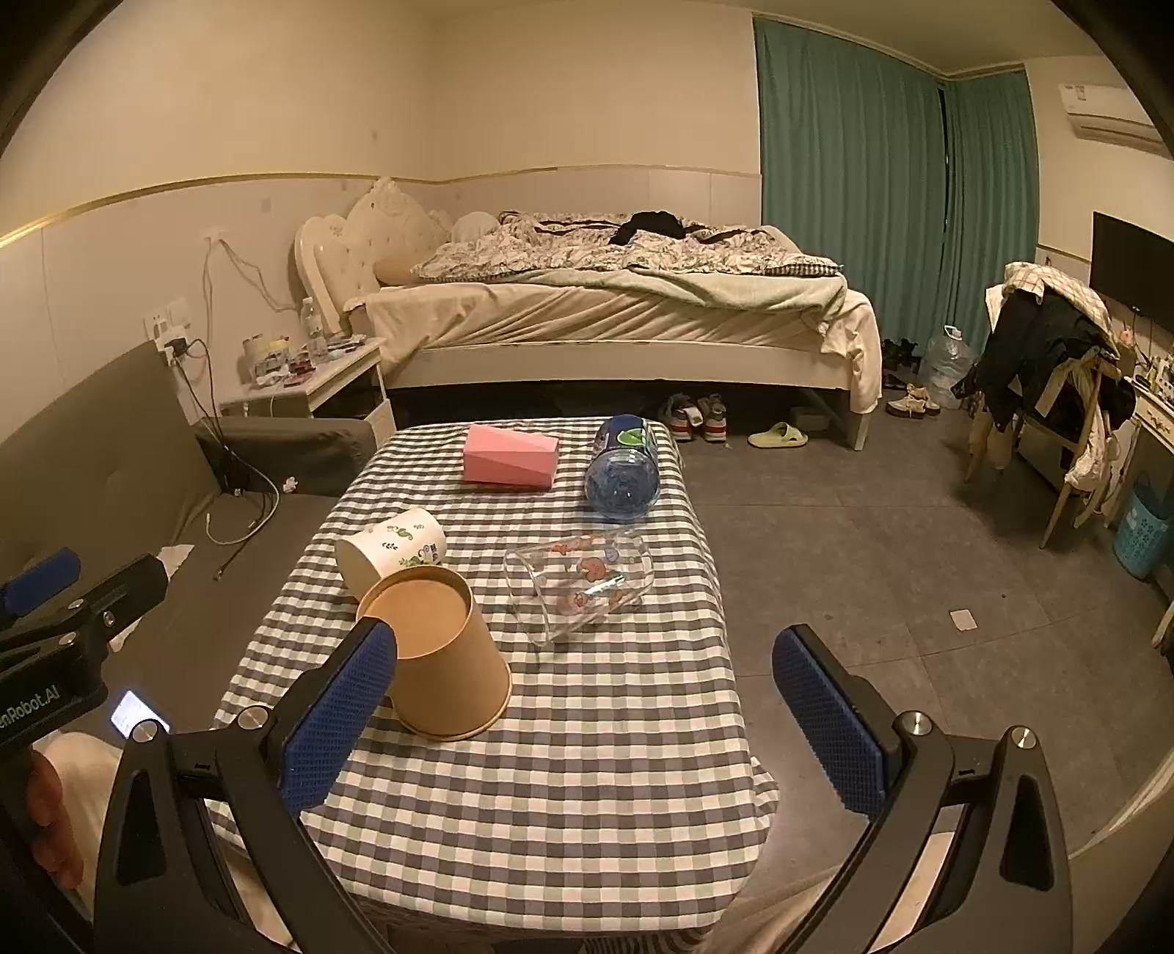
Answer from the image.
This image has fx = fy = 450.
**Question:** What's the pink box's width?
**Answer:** Roughly 5.6 cm.

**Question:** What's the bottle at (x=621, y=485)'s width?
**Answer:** Roughly 6.6 cm.

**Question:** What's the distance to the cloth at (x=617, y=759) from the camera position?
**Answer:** The depth is 24.0 cm.

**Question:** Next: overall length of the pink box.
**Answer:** Best guess, 9.8 cm.

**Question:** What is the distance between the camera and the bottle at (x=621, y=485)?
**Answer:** 42.2 cm.

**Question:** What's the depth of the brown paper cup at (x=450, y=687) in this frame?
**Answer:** It's roughly 23.2 cm from the lens.

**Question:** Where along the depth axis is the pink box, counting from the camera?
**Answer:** 46.2 cm.

